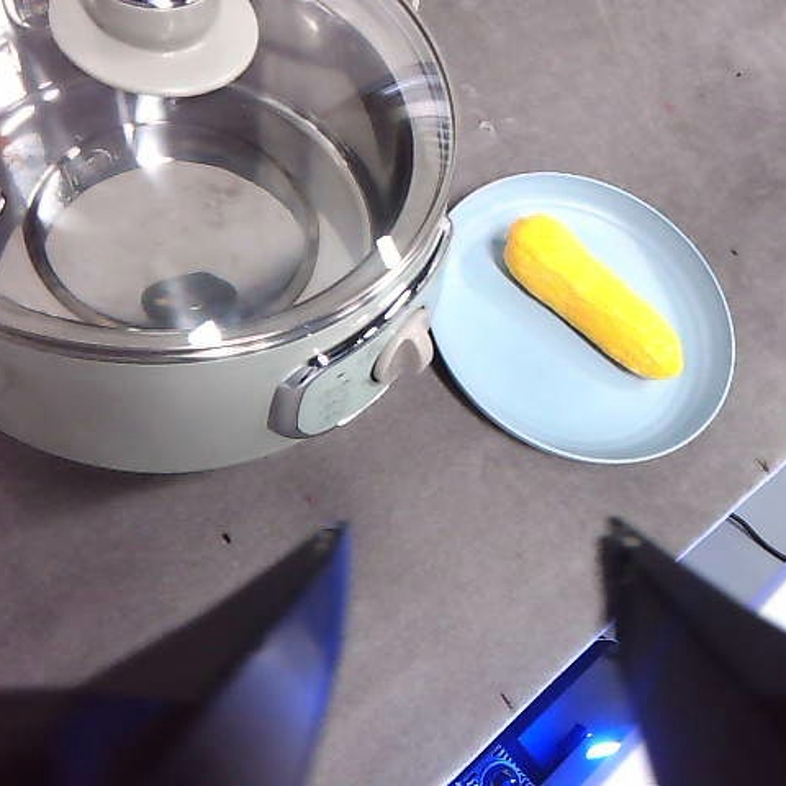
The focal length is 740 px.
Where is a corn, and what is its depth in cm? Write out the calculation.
Location: (549, 261)
Edges: (512, 226), (673, 375)
Size in pixels = sqrt((673 - 512)^2 + (375 - 226)^2) = 219 px
True size ≈ 13.3 cm
Distance from the camera = focal length * true size / size in pixels = 740 * 13.3 / 219 = 44.9 cm
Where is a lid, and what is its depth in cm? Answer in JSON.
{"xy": [174, 187], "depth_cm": 39.0}
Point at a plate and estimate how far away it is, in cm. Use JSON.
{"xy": [526, 369], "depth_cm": 44.0}
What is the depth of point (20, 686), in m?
0.318
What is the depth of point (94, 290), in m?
0.361
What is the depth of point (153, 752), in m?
0.066
